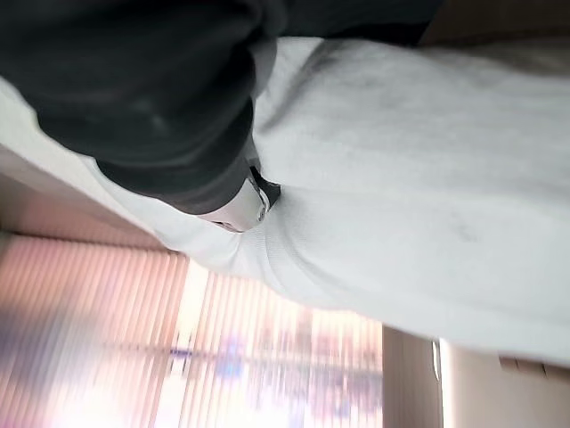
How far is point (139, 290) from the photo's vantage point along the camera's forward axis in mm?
1844

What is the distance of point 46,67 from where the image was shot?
0.10 m

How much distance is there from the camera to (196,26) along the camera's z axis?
0.10 m

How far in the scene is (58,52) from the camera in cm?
9.1

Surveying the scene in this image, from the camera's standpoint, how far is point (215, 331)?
1.84 m

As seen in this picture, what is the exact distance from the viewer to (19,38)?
0.09 meters
